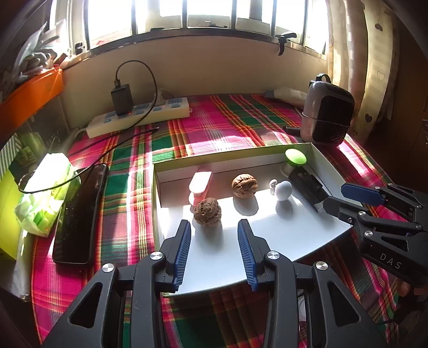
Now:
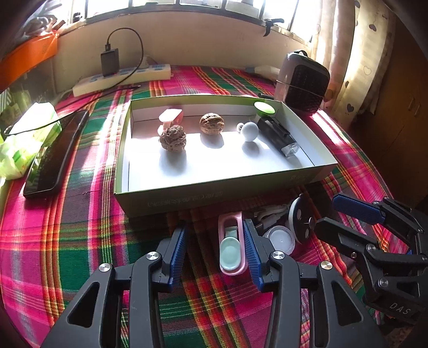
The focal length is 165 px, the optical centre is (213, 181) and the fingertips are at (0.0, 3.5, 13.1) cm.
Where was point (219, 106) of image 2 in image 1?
[248, 159]
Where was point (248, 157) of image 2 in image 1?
[283, 220]
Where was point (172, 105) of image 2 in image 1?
[200, 165]
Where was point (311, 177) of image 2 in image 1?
[344, 240]
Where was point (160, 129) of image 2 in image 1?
[191, 197]
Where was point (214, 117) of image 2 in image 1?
[247, 181]
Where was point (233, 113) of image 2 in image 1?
[263, 164]
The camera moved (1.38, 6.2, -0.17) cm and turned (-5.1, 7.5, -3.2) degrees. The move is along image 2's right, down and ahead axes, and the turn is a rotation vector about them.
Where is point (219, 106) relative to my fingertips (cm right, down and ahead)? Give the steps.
Same point in image 1: (248, 159)
Lens distortion: too large to triangulate
Estimated depth: about 22.3 cm
Right of the camera: about 0.8 cm
Down from the camera: about -11.1 cm
From the fingertips = (right, down, depth) - fingertips = (0.8, -11.1, 22.3) - (0.0, 3.5, 13.1) = (0.8, -14.6, 9.2) cm
If I closed now, would that point be between the fingertips? no
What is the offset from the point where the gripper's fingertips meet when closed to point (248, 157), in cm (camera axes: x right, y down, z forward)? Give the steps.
Same point in image 1: (283, 220)
Lens distortion: too large to triangulate
Estimated depth: about 19.1 cm
Right of the camera = (x - centre x) * depth / focal length = (248 - 213) * 19.1 / 165 = 4.1 cm
Down from the camera = (y - centre y) * depth / focal length = (157 - 181) * 19.1 / 165 = -2.8 cm
From the fingertips = (right, down, depth) - fingertips = (4.1, -2.8, 19.1) - (0.0, 3.5, 13.1) = (4.1, -6.3, 6.0) cm
If I closed now, would that point be between the fingertips? no
